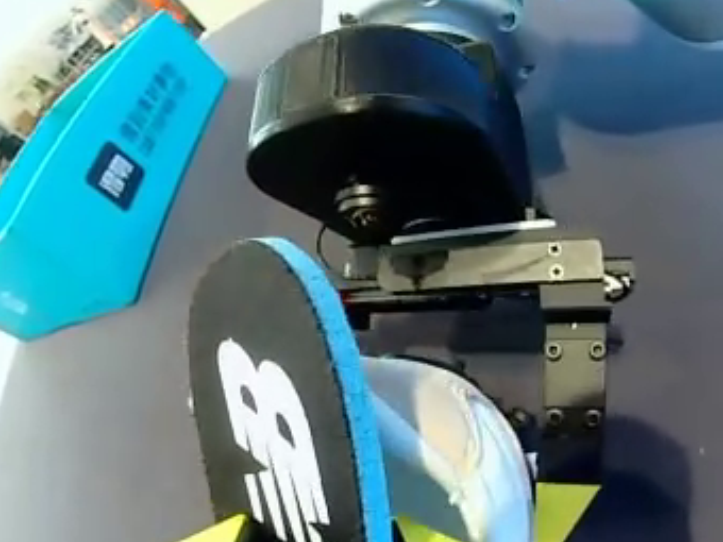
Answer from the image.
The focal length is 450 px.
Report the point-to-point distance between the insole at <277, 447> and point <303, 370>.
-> 2.0 cm
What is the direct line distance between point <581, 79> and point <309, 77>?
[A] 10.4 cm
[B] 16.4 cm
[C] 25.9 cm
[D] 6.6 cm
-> C
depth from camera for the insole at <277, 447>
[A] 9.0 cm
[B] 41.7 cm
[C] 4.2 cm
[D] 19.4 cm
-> A
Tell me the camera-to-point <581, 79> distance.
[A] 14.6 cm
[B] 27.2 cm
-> B
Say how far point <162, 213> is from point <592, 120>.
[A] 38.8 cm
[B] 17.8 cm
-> A
